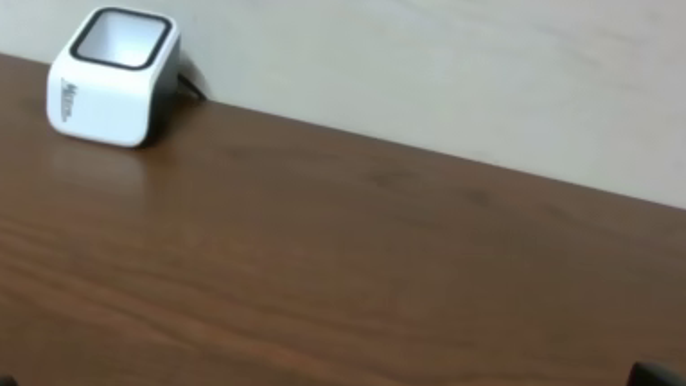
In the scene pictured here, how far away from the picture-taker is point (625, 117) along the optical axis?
591 mm

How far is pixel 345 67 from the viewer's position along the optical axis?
23.52 inches

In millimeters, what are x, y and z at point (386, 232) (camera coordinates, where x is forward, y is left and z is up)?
(466, -34, -32)

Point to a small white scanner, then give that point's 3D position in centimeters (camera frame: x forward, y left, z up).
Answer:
[114,78], at (47.4, 18.9, 9.5)

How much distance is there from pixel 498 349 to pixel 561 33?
0.332m

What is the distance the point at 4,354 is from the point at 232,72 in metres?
0.391

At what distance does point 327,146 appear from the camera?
1.914ft

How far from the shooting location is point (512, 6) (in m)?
0.556

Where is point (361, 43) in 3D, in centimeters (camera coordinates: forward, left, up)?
(58.5, -1.8, 14.7)

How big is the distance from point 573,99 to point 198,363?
454 millimetres

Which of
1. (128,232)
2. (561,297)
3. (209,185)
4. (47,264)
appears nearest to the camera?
(47,264)

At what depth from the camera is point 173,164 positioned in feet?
1.614

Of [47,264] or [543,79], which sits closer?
[47,264]

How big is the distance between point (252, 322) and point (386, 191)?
0.219m

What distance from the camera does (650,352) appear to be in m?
0.403

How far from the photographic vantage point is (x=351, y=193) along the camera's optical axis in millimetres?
511

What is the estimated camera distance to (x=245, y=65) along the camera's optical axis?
1.992 ft

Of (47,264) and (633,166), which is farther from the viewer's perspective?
(633,166)
